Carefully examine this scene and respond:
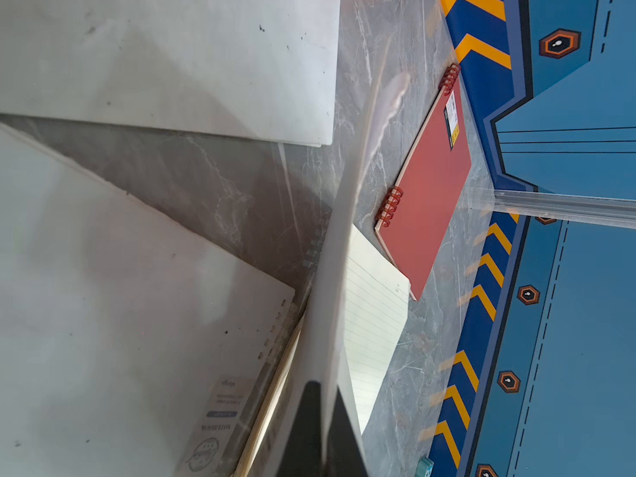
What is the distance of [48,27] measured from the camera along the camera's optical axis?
0.106 m

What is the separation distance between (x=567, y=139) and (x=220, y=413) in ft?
2.201

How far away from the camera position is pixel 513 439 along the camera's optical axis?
0.632m

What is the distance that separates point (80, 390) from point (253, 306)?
0.317ft

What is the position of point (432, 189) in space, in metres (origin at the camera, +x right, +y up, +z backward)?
(0.161, 0.065, -0.404)

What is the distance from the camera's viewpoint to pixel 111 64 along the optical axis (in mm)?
121

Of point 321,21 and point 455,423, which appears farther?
point 455,423

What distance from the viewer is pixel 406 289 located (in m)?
0.396

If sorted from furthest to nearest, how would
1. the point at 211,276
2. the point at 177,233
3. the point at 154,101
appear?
the point at 211,276 > the point at 177,233 > the point at 154,101

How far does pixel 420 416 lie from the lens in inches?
21.91

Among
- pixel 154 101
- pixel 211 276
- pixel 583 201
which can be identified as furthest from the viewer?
pixel 583 201

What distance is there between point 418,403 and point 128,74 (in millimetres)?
600

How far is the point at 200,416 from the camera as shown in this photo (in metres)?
0.191

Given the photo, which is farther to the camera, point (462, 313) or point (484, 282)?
point (484, 282)

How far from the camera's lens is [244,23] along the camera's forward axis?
0.157 metres

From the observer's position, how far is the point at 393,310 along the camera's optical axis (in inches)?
14.95

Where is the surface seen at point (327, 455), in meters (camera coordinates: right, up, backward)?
(0.002, -0.046, -0.066)

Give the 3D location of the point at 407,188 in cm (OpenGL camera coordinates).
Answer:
(10.9, 5.7, -34.9)

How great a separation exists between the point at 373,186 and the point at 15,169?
25.6 centimetres

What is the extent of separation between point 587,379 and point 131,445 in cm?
80.4

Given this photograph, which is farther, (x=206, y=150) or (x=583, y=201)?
(x=583, y=201)

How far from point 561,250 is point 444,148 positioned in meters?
0.503

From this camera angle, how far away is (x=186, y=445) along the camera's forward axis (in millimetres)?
186
